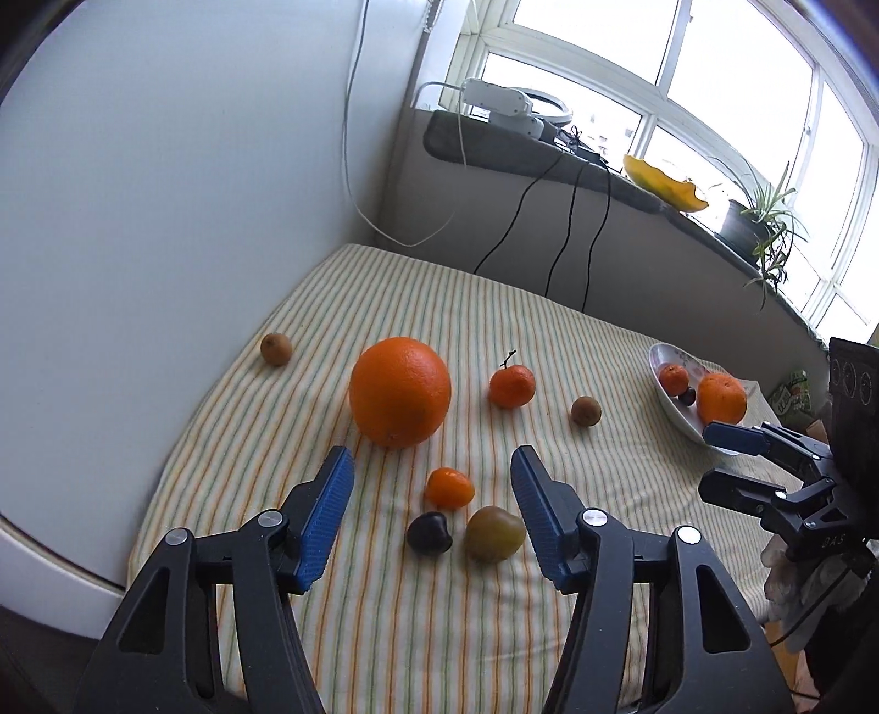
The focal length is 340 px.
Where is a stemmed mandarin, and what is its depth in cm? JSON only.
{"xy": [512, 386], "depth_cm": 24.9}
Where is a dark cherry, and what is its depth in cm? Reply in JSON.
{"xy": [429, 531], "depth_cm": 15.9}
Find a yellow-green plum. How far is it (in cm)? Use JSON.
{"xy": [495, 533], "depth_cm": 16.0}
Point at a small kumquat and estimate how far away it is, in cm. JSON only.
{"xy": [449, 486], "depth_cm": 18.3}
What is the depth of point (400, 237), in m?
0.559
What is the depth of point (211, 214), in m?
0.155
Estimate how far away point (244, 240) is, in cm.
20.2
